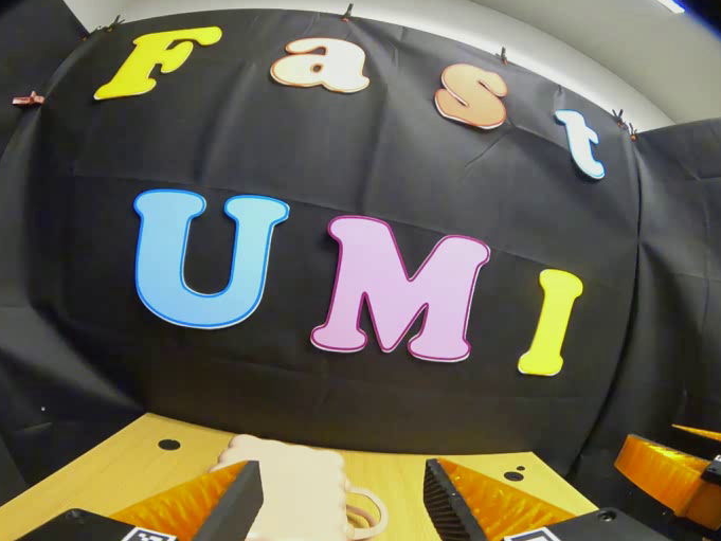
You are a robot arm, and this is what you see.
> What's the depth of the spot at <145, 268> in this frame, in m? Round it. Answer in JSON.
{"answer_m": 0.60}
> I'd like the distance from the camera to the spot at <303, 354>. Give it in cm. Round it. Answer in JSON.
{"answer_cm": 66}
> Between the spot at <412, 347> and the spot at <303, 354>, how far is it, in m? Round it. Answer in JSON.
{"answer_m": 0.23}
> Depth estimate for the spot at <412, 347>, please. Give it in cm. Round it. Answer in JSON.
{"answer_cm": 69}
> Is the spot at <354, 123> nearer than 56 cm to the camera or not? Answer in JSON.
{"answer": false}
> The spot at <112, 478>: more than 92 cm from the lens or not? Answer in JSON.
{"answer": false}
